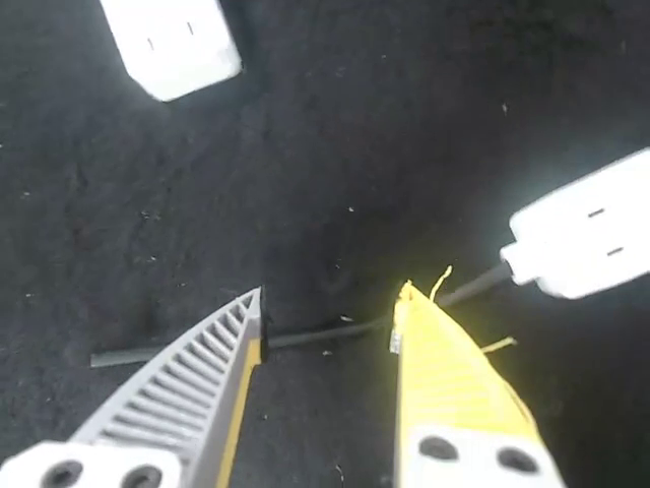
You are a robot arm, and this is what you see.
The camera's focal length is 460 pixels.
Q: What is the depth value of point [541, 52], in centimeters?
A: Estimated at 15.6 centimeters.
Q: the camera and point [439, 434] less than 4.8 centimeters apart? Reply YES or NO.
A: NO.
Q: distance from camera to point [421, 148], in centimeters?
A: 15.5 centimeters, roughly.
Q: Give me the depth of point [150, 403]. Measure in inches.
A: Somewhere near 3.3 inches.
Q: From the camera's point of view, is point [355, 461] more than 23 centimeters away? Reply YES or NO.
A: NO.
